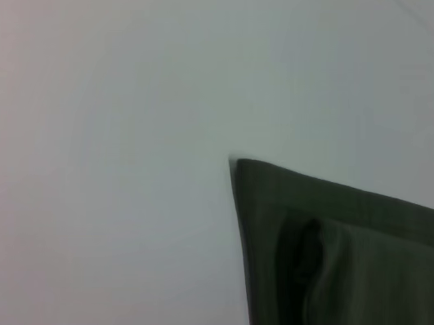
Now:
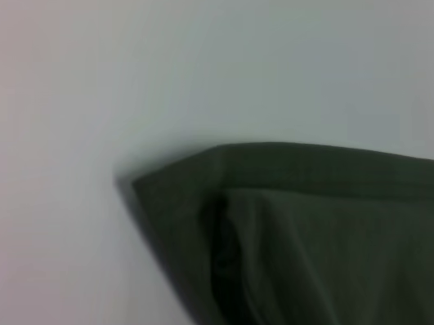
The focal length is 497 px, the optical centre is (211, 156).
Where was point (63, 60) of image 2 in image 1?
[198, 107]
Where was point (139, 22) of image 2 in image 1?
[248, 81]
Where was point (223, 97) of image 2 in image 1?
[305, 147]
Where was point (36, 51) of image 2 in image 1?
[182, 98]
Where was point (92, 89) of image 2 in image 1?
[217, 131]
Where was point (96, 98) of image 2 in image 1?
[219, 138]
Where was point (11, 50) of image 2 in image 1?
[166, 96]
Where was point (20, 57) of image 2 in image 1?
[171, 102]
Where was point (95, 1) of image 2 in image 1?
[219, 62]
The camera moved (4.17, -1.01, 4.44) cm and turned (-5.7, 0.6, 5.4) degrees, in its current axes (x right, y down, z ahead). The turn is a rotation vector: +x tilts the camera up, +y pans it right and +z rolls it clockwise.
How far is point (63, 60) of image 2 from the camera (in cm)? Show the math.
Same point in image 1: (198, 107)
Lens distortion: small
Without the rotation = (198, 107) rotated by (5.7, -0.6, -5.4) degrees = (186, 58)
Disparity in x = 186 - 63 = 123 px
Pixels from centre = 186 - 211 = -25 px
Depth = (focal length × move right - pixels from centre × move ahead) / disparity = (497 × 4.17 - (-25) × 4.44) / 123 = (2072.49 - (-111)) / 123 = 2183.49 / 123 = 17.8 cm
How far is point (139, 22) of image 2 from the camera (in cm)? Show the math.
Same point in image 1: (248, 81)
Lens distortion: small
Without the rotation = (248, 81) rotated by (5.7, -0.6, -5.4) degrees = (234, 27)
Disparity in x = 234 - 139 = 95 px
Pixels from centre = 234 - 211 = 23 px
Depth = (focal length × move right - pixels from centre × move ahead) / disparity = (497 × 4.17 - 23 × 4.44) / 95 = (2072.49 - 102.12) / 95 = 1970.37 / 95 = 20.7 cm
